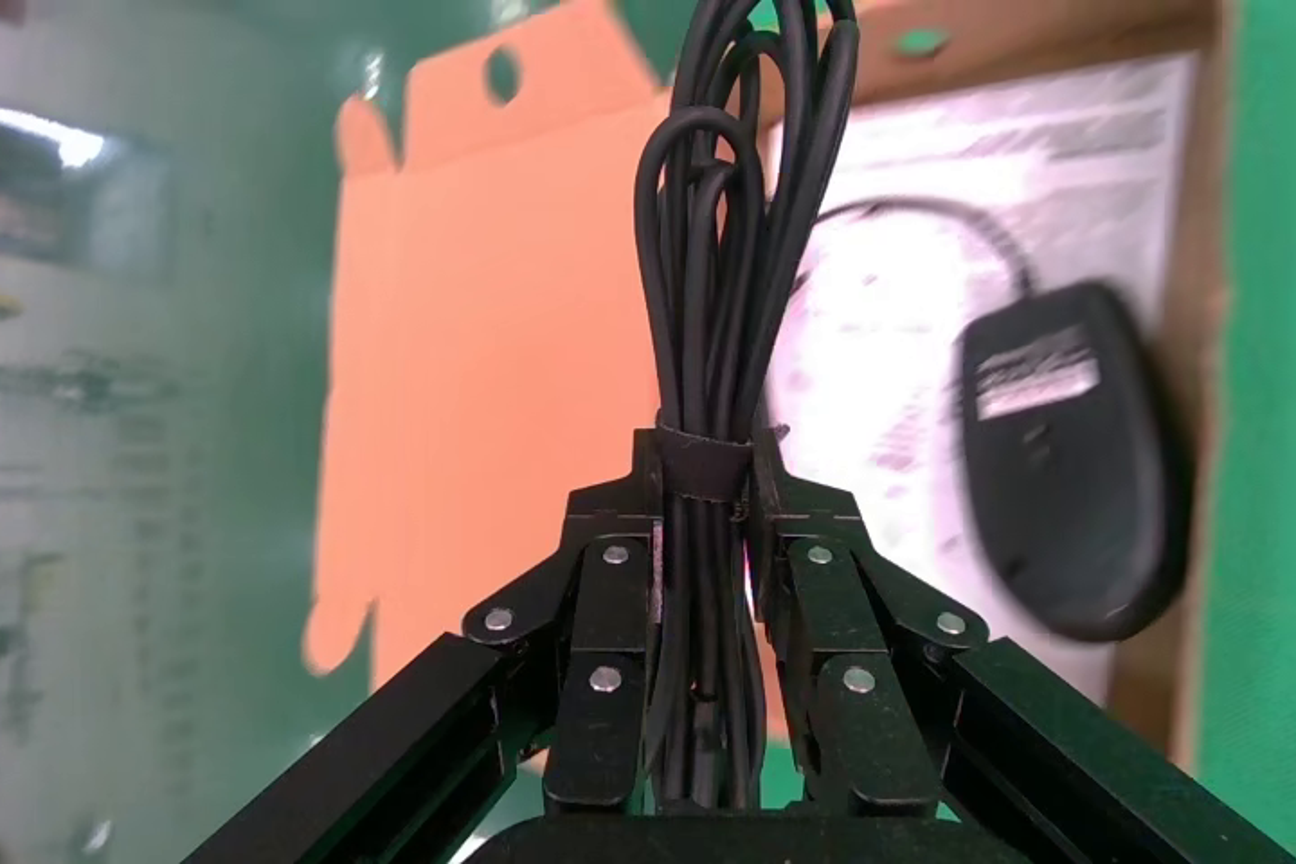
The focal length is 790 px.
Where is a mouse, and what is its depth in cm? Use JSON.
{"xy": [1077, 467], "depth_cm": 21.5}
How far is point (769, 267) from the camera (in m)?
0.145
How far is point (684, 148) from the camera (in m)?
0.146
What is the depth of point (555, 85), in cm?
37.1
